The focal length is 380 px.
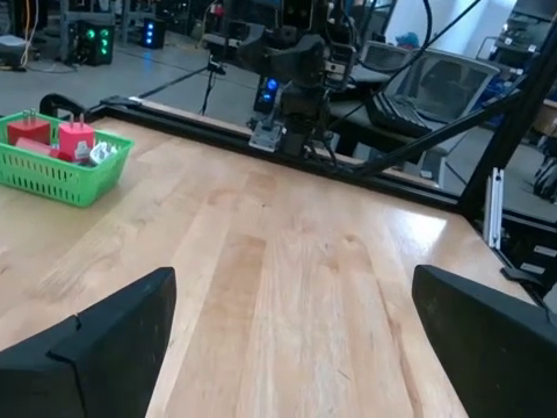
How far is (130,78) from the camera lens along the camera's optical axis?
4.29 metres

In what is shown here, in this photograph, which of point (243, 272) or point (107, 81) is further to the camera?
point (107, 81)

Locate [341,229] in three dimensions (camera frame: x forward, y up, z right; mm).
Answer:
(556, -30, 91)

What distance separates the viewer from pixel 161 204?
18.86 inches

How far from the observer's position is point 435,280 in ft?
0.32

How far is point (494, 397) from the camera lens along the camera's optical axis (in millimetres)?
77

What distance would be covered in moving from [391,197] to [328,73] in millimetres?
311

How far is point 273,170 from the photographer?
69.2 centimetres

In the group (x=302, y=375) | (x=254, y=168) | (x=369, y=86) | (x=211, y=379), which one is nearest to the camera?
(x=211, y=379)

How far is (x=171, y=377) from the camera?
272mm

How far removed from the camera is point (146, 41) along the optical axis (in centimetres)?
502.3

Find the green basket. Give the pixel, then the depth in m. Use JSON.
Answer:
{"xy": [46, 163], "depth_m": 0.393}

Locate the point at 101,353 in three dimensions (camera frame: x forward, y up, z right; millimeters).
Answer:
(65, -26, -32)

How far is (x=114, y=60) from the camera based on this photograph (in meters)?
4.85

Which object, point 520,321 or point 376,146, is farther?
point 376,146

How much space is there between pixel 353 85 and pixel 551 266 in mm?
710

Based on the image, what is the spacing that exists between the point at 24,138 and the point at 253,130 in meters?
0.47

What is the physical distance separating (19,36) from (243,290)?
4.75 meters
